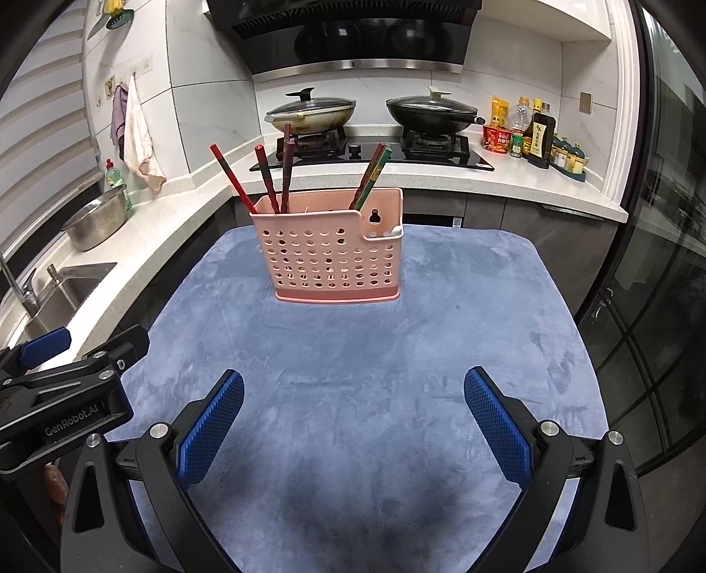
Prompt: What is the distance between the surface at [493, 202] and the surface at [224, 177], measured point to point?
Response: Somewhere around 0.826m.

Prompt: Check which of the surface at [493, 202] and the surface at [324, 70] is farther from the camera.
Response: The surface at [324, 70] sits farther back.

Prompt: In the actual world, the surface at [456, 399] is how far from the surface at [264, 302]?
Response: Looks like 0.301m.

